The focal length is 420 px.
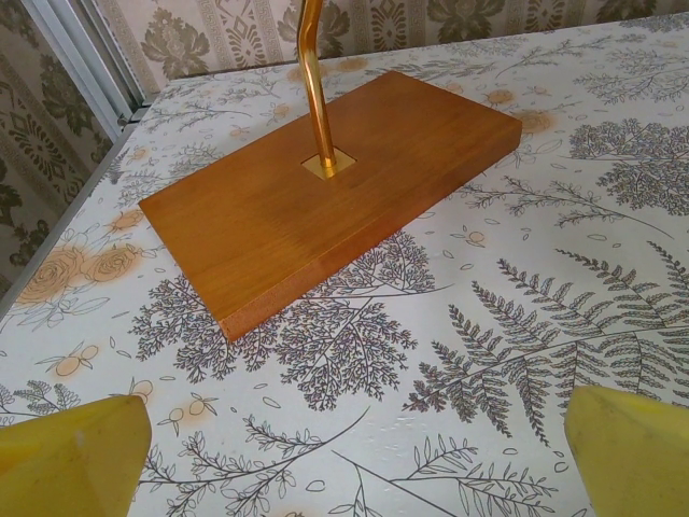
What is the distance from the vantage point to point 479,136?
0.253 metres

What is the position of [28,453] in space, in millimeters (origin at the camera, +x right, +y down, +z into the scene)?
(-53, 32, 69)

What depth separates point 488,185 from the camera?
247mm

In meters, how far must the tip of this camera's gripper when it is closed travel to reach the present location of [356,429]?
0.078

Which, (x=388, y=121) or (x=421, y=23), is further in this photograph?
(x=421, y=23)

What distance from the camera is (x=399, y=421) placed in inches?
6.45

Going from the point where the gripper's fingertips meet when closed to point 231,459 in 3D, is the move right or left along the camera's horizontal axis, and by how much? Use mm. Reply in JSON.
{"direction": "left", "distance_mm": 47}

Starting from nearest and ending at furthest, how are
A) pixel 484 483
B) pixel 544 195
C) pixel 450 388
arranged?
pixel 484 483, pixel 450 388, pixel 544 195

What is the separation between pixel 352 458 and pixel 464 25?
38.9 cm

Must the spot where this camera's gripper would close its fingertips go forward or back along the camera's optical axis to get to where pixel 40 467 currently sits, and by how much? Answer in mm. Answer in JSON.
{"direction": "back", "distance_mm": 29}

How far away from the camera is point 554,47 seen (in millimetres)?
348

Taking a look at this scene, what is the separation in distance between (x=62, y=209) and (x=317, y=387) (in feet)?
1.090

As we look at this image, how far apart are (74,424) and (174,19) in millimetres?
426

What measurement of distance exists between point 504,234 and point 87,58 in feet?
1.325

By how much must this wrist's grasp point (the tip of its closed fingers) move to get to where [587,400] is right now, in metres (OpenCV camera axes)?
(0.047, -0.005, -0.008)

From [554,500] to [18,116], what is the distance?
439 millimetres

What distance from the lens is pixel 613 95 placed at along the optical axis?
0.290 metres

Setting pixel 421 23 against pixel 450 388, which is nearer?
pixel 450 388

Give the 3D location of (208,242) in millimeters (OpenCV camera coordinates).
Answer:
(-75, -9, 224)

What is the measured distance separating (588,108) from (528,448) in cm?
23.9

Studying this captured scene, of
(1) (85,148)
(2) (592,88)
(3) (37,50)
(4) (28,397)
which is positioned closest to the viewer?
(4) (28,397)

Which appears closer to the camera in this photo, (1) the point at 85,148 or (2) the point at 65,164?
(2) the point at 65,164

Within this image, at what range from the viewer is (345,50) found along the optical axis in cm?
41.1

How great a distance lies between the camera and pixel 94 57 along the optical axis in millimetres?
385

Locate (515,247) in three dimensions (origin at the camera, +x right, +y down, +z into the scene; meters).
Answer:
(0.085, -0.006, 0.213)

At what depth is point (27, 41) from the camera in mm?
354

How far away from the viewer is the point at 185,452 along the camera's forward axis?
0.168 m
